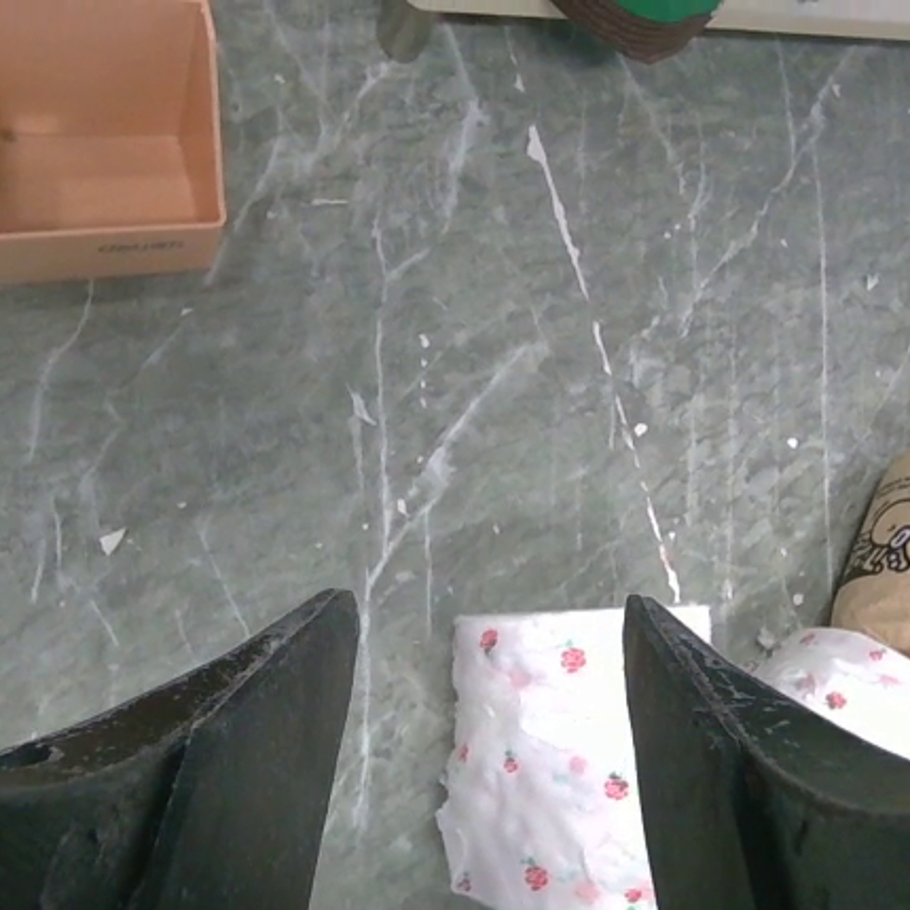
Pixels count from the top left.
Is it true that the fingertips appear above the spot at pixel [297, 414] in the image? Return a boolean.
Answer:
False
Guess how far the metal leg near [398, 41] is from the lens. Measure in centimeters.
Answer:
~40.7 cm
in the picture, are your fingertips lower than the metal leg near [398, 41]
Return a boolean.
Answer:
True
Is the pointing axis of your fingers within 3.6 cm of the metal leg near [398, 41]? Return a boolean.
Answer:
False
